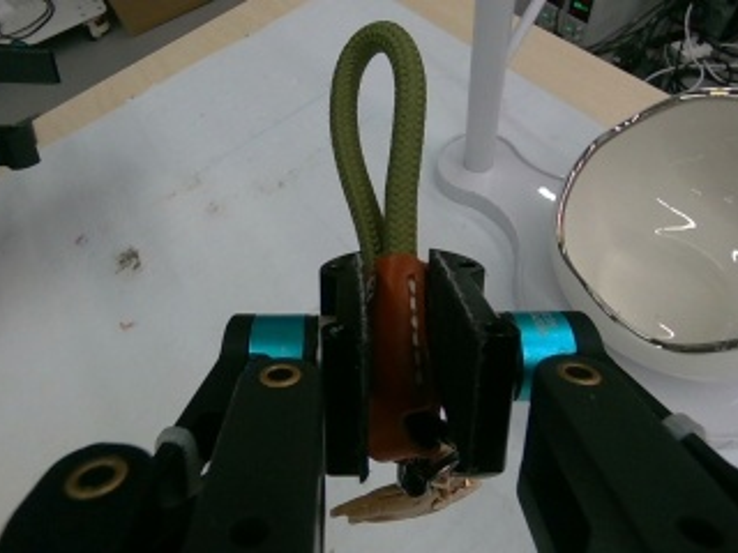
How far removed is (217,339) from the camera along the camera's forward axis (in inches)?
12.65

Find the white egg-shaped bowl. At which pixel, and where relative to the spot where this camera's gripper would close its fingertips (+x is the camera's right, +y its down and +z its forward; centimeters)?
[688,231], offset (17.5, -3.2, 17.4)

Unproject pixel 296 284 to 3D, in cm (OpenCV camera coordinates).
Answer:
(-4.9, 0.5, 33.5)

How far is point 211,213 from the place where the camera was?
37.7 centimetres

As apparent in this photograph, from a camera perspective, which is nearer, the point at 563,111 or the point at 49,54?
the point at 49,54

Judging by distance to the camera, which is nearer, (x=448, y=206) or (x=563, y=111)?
(x=448, y=206)

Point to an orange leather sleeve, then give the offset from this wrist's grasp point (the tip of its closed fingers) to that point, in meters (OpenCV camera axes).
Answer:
[400,346], offset (0.002, 0.007, -0.015)

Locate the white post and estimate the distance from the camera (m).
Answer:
(492, 70), 0.282 m

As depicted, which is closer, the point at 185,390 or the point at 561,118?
the point at 185,390

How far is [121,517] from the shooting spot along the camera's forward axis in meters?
0.048

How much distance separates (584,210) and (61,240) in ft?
1.224

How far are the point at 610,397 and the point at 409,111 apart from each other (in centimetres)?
7.4

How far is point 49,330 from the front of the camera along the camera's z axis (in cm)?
34.1

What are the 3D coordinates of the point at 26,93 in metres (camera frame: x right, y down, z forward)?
(-1.120, -0.600, 1.574)

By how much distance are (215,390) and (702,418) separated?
26.3 centimetres

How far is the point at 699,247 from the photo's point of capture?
286 mm

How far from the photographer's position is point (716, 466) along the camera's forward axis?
0.206ft

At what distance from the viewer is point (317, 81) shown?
440mm

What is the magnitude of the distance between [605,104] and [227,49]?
0.347 meters

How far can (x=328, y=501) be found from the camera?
0.864 ft
